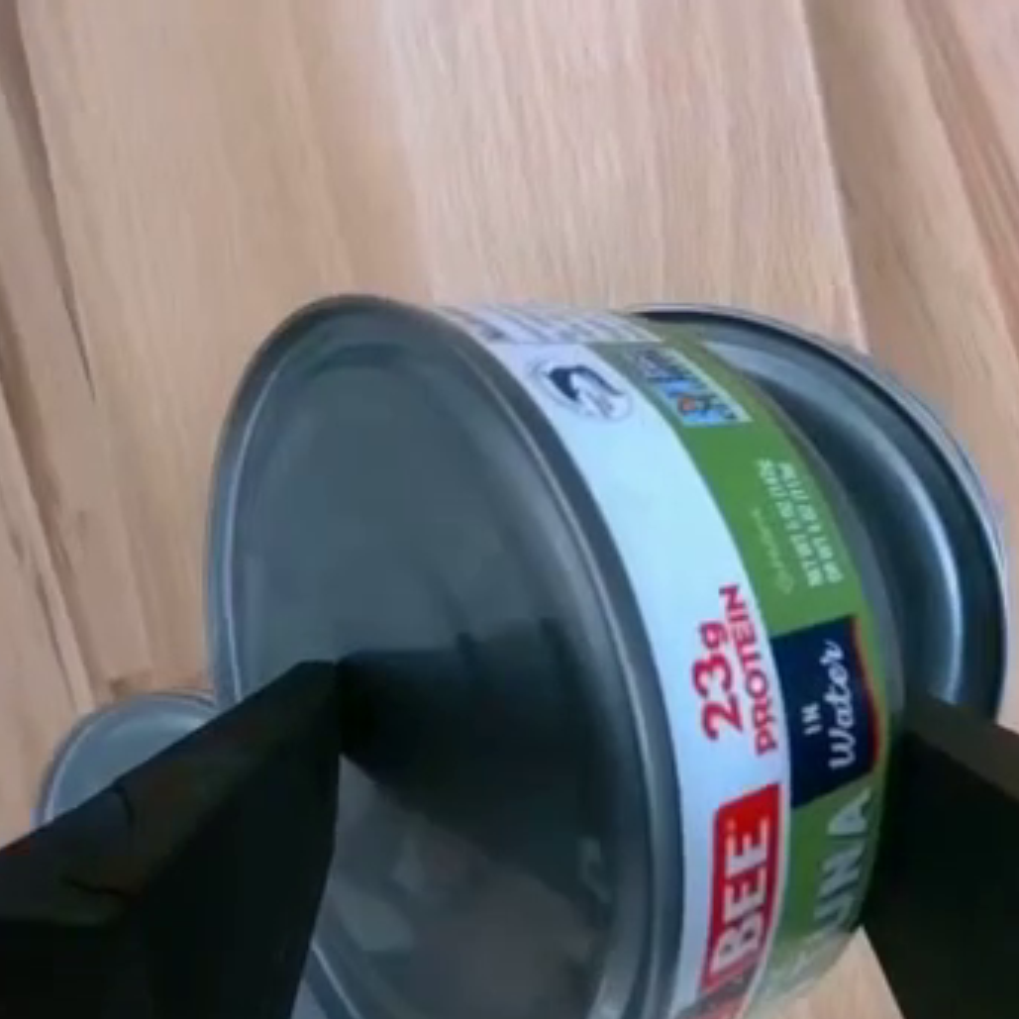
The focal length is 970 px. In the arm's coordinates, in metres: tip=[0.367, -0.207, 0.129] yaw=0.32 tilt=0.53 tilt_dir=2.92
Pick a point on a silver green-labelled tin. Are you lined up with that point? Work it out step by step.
Silver green-labelled tin: at (542, 684)
Spot straight below the gripper: (591, 700)
Gap right in the image ≈ 0.006 m, after correcting for the viewing angle (in raw pixels, the point is left of the landing spot)
Gap up in the image ≈ 0.008 m
Image right, in the arm's axes = (cos(yaw), sin(yaw)) = (cos(0.32), sin(0.32)) = (0.949, 0.315)
Image up, in the arm's axes = (-sin(yaw), cos(yaw)) = (-0.315, 0.949)
Move = gap right × image right + gap up × image up = 0.006 × (0.949, 0.315) + 0.008 × (-0.315, 0.949) = (0.003, 0.009) m
Goal = tip + move = (0.367, -0.207) + (0.003, 0.009) = (0.370, -0.198) m
Distance to move = √(0.003² + 0.009²) = 0.009 m
Lined up (within 0.02 m)? 0.009 < 0.02, so yes
